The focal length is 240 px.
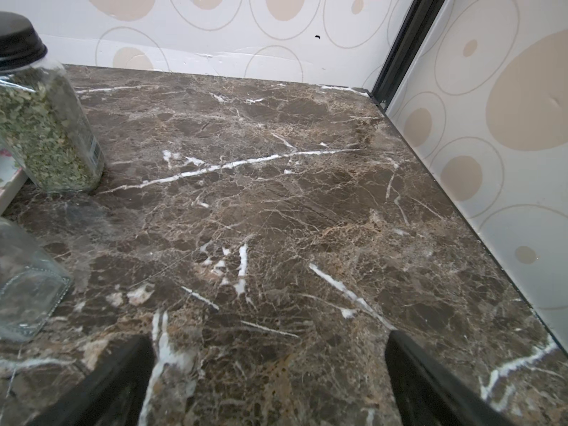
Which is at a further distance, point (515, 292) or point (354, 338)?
point (515, 292)

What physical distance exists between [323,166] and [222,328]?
187mm

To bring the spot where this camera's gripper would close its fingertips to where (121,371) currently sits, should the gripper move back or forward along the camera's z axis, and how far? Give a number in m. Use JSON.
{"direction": "back", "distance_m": 0.022}

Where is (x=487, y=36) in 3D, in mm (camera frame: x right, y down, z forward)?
(246, -202, 306)

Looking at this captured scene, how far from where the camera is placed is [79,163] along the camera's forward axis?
17.1 centimetres

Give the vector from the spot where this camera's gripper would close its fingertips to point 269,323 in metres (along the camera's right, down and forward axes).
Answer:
(-0.003, 0.020, 0.066)

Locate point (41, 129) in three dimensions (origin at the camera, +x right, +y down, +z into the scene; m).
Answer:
(-0.159, -0.051, 0.144)

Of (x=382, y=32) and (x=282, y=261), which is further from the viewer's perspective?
(x=382, y=32)

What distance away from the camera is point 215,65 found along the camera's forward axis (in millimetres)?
378

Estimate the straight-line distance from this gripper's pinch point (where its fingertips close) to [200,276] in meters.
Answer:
0.09

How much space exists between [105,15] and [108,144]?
0.709ft

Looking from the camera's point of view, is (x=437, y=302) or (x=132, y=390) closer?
(x=132, y=390)

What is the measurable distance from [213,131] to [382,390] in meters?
0.27

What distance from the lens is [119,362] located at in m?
0.07

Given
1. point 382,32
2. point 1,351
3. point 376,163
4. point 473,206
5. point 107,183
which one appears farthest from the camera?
point 382,32

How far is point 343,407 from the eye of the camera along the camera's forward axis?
143 millimetres

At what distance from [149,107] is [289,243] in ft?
0.76

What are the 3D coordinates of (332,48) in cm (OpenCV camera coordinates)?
(7.9, -25.4, 39.7)

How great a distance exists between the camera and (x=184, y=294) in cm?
16.0

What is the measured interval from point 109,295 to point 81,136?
0.11 meters

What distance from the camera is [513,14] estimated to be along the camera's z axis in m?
0.28

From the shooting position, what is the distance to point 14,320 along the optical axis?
0.11 m

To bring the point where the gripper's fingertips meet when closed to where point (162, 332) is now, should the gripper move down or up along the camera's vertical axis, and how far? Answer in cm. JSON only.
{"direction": "down", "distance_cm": 2.0}

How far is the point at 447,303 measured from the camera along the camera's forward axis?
0.20 metres

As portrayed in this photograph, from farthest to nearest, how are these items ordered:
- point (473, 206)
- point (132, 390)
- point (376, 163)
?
1. point (473, 206)
2. point (376, 163)
3. point (132, 390)

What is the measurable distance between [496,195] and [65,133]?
0.43m

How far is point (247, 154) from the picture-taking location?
0.26 meters
